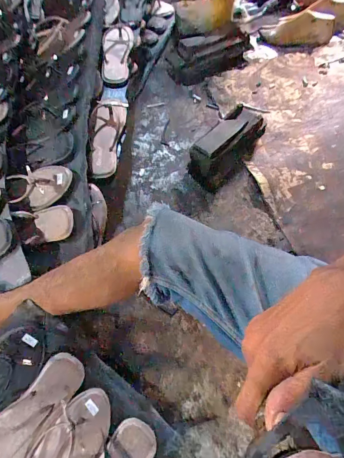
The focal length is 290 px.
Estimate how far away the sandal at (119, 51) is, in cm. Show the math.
Endpoints: (118, 25), (116, 84)
Real size ≈ 16.8 cm
Size in pixels = √((118 − 116)² + (84 − 25)²) = 59 px
Depth = focal length × real size ÷ size in pixels = 290 × 16.8 ÷ 59 = 82.6 cm
